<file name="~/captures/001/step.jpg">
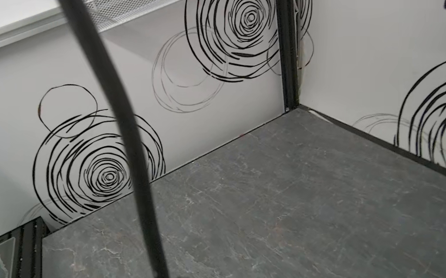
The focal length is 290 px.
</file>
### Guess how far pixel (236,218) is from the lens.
About 0.563 meters from the camera.

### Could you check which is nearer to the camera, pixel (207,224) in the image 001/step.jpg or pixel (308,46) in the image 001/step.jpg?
Pixel (207,224) in the image 001/step.jpg.

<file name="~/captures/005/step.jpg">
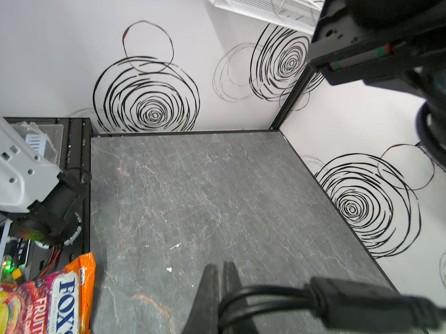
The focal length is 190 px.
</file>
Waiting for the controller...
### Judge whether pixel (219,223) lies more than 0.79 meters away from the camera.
No.

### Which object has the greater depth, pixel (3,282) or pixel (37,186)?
Pixel (3,282), by depth.

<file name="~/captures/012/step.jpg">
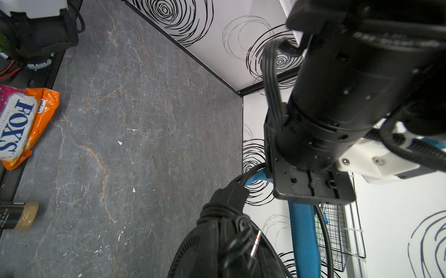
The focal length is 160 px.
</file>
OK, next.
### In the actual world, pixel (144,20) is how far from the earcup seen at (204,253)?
0.606 meters or so.

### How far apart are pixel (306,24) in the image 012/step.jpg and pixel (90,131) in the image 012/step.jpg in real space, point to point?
Best guess: 0.419 meters.

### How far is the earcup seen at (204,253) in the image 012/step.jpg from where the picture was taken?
I'd say 0.066 meters.

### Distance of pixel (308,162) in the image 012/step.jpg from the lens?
It's about 0.132 meters away.

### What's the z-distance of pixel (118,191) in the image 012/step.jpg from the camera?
0.367 meters.

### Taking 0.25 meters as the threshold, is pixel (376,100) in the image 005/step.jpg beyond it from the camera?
Yes.

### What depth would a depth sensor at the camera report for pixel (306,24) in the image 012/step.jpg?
Close to 0.080 meters.

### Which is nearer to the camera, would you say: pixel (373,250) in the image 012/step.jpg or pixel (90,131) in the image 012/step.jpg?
Should be pixel (90,131) in the image 012/step.jpg.

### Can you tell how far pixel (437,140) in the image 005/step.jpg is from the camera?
Maybe 0.109 meters.

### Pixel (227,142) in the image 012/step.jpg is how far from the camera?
It's about 0.728 meters away.

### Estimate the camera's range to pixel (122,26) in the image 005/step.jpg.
About 0.414 meters from the camera.

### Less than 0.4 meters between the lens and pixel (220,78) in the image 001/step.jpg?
No.

